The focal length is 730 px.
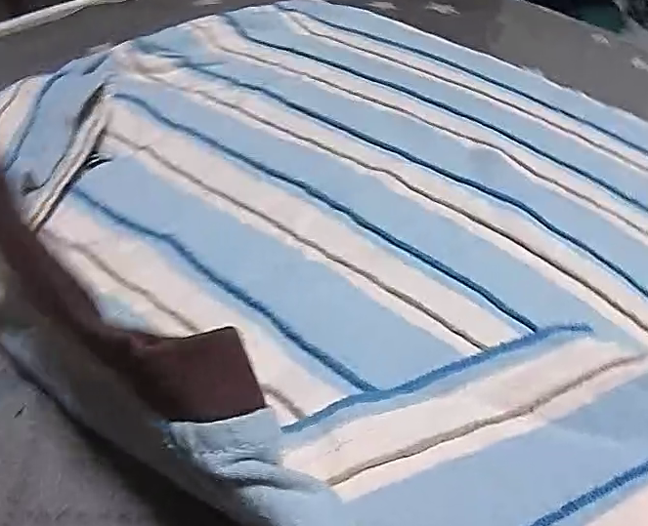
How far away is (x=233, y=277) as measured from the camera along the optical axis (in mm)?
266

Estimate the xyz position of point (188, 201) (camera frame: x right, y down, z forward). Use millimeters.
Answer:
(-57, -27, 304)

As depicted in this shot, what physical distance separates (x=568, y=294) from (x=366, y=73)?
215mm

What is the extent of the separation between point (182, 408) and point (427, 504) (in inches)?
3.00

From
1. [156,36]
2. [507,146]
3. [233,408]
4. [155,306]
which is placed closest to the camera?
[233,408]

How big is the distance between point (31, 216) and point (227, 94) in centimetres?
14.8

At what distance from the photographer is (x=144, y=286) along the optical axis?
25.7 cm

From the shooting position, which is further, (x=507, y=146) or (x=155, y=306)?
(x=507, y=146)

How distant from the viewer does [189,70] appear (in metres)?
0.419

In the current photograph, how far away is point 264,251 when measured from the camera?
28.0 centimetres

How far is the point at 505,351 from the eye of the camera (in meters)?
0.243

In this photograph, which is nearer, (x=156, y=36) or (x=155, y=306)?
(x=155, y=306)

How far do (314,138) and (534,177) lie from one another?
0.110 meters

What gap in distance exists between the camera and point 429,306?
0.852 feet

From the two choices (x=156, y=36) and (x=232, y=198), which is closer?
(x=232, y=198)

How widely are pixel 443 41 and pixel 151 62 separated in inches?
7.89

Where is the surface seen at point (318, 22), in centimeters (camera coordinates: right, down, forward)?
(-0.6, -17.0, 49.6)

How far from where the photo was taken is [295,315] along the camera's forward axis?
25.1 cm

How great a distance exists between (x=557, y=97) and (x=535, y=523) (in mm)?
328

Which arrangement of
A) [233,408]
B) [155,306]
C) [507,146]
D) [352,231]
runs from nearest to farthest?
1. [233,408]
2. [155,306]
3. [352,231]
4. [507,146]

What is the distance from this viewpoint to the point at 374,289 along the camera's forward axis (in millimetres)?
266

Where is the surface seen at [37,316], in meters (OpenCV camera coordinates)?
(-0.090, 0.014, 0.217)

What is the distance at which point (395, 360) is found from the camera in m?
0.236
